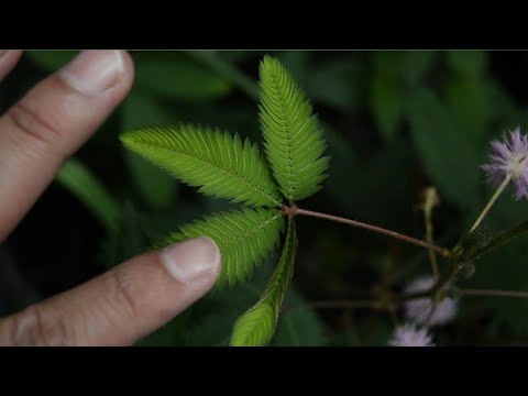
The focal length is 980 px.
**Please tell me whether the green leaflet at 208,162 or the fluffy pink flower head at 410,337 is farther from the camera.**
the fluffy pink flower head

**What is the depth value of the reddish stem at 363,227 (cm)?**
24.2 cm

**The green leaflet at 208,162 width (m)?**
0.015 m

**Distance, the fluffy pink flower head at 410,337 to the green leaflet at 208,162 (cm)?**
8.5 cm

